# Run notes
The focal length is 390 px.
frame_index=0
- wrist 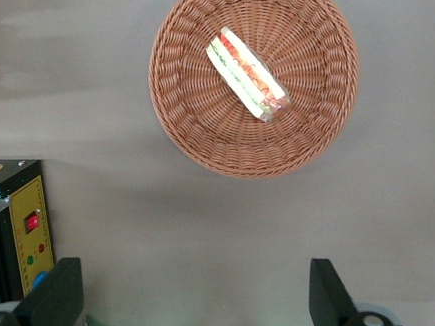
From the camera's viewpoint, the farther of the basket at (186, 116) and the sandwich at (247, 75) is the basket.
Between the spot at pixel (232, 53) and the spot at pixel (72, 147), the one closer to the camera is the spot at pixel (232, 53).
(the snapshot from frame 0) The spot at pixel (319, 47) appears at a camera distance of 56 centimeters.
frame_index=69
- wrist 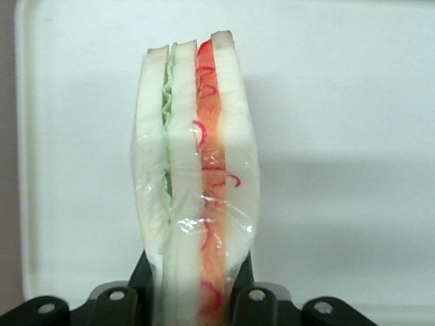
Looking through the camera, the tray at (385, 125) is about 29 centimeters away.
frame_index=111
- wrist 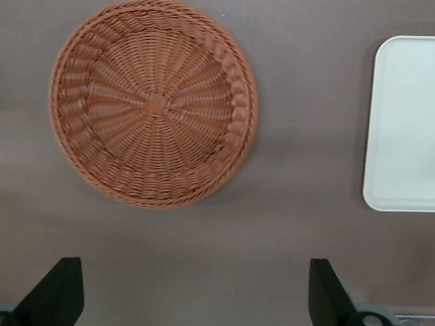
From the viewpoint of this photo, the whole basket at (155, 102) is 58 centimeters away.
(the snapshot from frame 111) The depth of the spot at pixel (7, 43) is 58 centimeters.
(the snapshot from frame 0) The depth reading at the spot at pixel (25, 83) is 62 centimeters.
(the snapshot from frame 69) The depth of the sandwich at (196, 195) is 14 centimeters.
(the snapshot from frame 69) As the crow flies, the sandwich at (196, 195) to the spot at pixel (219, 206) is 1 centimeter.
